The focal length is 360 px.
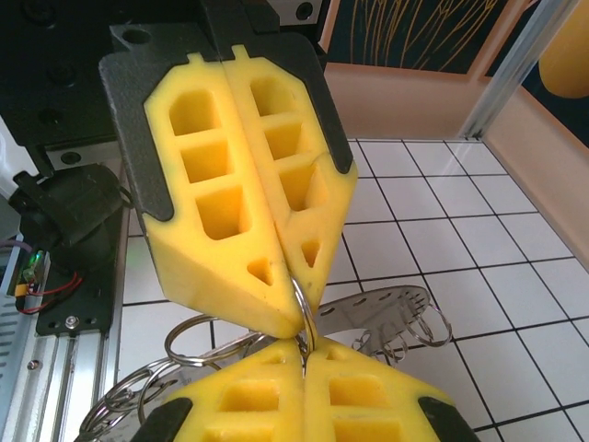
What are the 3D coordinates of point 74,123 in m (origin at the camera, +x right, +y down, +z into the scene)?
(-0.065, -0.030, 0.106)

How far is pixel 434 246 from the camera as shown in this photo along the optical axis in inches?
22.22

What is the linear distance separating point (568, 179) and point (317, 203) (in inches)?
29.95

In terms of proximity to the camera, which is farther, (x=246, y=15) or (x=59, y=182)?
(x=59, y=182)

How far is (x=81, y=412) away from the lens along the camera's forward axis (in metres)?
0.344

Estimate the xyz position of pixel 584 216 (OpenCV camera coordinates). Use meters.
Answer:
(0.513, -0.014, 0.635)

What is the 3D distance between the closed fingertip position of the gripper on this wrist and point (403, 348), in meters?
0.393

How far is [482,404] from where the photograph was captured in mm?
419

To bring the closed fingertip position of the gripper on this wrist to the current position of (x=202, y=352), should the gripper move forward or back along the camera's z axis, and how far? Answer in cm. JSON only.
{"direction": "forward", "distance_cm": 30.7}

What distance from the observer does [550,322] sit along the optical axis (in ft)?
1.679

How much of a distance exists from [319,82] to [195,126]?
0.033 metres

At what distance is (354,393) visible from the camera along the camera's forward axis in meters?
0.071

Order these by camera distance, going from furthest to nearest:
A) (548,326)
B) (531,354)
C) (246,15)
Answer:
(548,326) > (531,354) > (246,15)

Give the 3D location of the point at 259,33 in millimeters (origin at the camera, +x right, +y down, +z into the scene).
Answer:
(-9, -48, 91)

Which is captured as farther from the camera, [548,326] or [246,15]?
[548,326]

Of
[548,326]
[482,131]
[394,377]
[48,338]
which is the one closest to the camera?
[394,377]

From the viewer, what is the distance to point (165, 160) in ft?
0.241

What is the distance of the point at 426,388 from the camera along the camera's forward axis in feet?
0.216

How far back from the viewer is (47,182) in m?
0.331

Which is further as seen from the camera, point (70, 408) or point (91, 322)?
point (91, 322)

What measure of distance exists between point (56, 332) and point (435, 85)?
76.2cm

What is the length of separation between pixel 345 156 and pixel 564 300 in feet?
2.018

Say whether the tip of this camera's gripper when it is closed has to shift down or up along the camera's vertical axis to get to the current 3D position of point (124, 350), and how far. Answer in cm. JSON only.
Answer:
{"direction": "down", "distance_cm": 10.0}

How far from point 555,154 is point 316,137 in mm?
776

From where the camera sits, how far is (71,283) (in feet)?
1.334

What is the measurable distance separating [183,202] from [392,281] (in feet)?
1.545

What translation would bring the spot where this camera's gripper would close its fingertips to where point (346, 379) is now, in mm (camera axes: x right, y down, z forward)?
(8, -4, -23)
